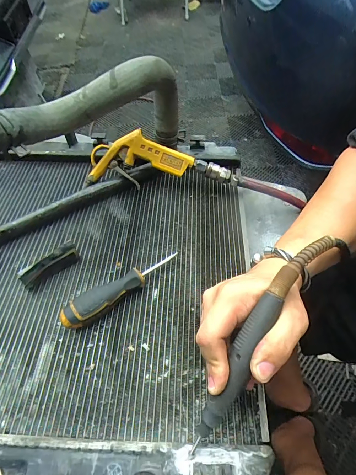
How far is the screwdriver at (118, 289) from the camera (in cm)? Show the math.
Edges: (69, 328), (175, 253)
Actual size across the view ≈ 15.3 cm
Apparent size = sqrt((175 - 69)^2 + (328 - 253)^2) = 130 px
Focal length ≈ 280 px
Distance from the camera = focal length * actual size / apparent size = 280 * 15.3 / 130 = 33.0 cm
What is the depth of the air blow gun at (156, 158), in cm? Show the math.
Edges: (87, 176), (208, 165)
Actual size across the view ≈ 17.7 cm
Apparent size = sqrt((208 - 87)^2 + (176 - 165)^2) = 121 px
Distance from the camera = focal length * actual size / apparent size = 280 * 17.7 / 121 = 41.0 cm
